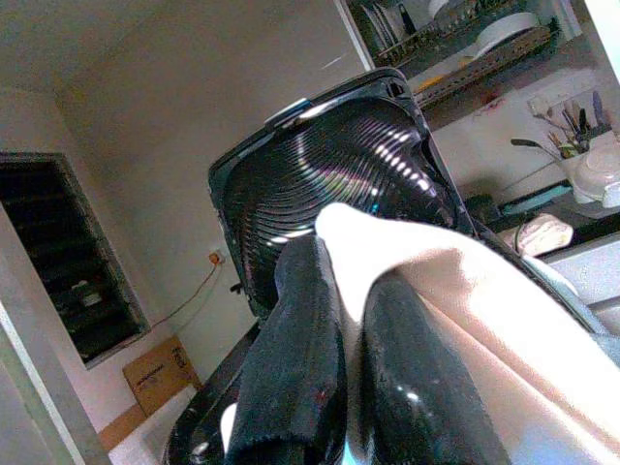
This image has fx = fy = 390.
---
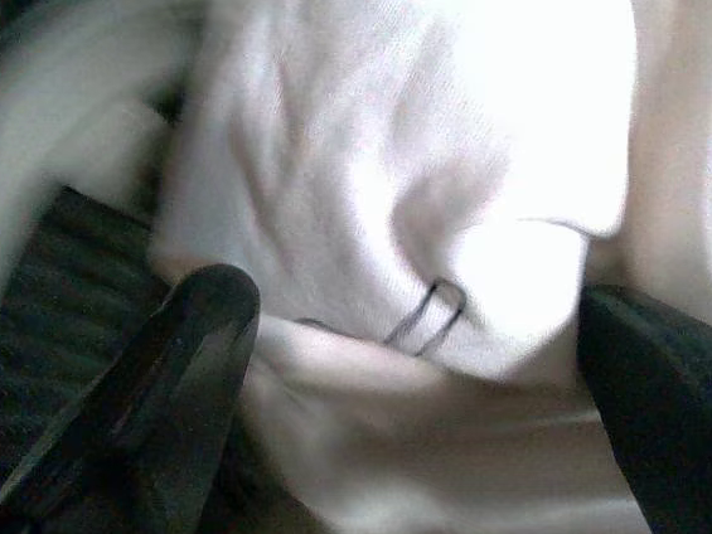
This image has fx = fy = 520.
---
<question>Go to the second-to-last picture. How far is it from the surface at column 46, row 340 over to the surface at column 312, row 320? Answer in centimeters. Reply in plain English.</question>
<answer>The 3D distance between the surface at column 46, row 340 and the surface at column 312, row 320 comes to 73.5 cm.</answer>
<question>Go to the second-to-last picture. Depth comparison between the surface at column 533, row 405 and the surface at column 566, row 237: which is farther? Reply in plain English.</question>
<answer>Of the surface at column 533, row 405 and the surface at column 566, row 237, the one with the larger depth is the surface at column 566, row 237.</answer>
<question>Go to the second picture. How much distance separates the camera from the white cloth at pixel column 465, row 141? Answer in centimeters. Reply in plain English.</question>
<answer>The z-distance from the camera to the white cloth at pixel column 465, row 141 is 8.0 cm.</answer>
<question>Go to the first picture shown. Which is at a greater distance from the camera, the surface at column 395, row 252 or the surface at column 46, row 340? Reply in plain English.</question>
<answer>From the camera's viewpoint, the farther of the surface at column 395, row 252 and the surface at column 46, row 340 is the surface at column 46, row 340.</answer>
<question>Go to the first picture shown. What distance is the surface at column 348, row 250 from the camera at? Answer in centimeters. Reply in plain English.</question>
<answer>The distance from the camera to the surface at column 348, row 250 comes out to 8.3 cm.</answer>
